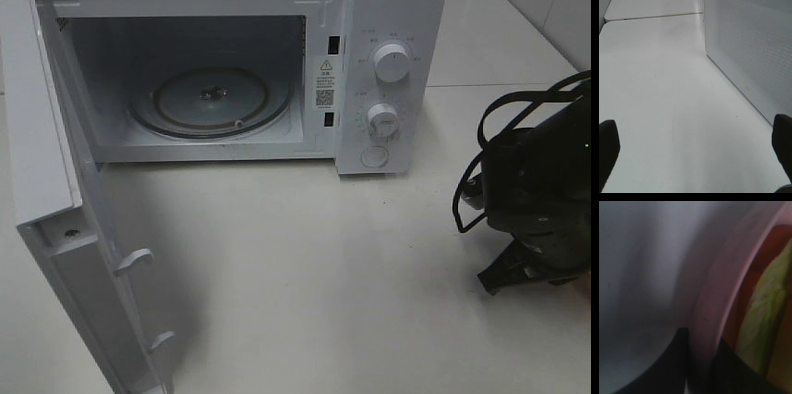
[request] the depth at the perforated microwave wall located at 769,52?
[reply] 32.3 centimeters.
[request] Distance of the white tabletop located at 657,100 relative to the perforated microwave wall located at 769,52?
[reply] 23.7 centimeters.
[request] Please determine whether the surface at 681,168 is closer to the camera than the surface at 661,123. Yes or no?
[reply] Yes.
[request] I'd like the distance from the camera to the white tabletop located at 657,100.
[reply] 47.1 centimeters.
[request] Depth difference? the surface at 617,9 vs. the surface at 750,97.
[reply] 31.3 centimeters.
[request] Measure how far the surface at 661,123 and the surface at 782,185 are from each other.
[reply] 21.7 centimeters.
[request] Please compare the surface at 676,56 and the surface at 723,184 and say which is nearer to the camera.
[reply] The surface at 723,184.
[request] please estimate depth for the surface at 782,185
[reply] 33.4 centimeters.
